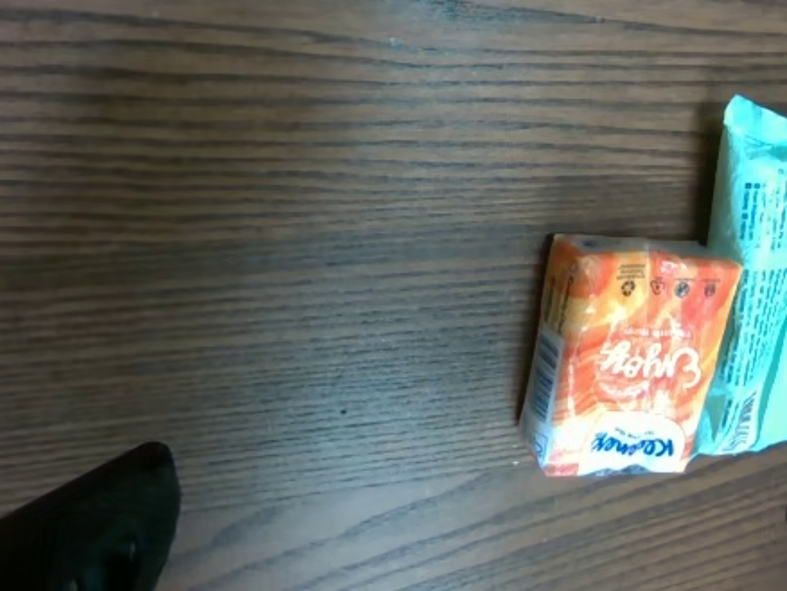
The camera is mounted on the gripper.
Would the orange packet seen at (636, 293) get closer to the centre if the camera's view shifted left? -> No.
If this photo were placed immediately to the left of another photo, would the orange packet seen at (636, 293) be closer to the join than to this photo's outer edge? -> Yes.
